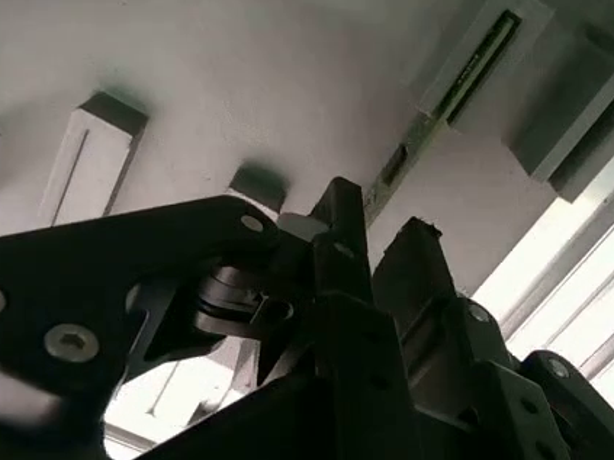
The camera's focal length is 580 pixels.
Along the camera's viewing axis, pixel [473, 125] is 167 millimeters out.
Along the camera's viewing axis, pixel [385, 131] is 170 millimeters out.
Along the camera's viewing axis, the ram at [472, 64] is 139 millimeters out.
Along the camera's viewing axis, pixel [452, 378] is 101 millimeters out.
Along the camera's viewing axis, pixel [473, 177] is 174 millimeters out.
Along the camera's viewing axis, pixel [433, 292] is 125 millimeters out.
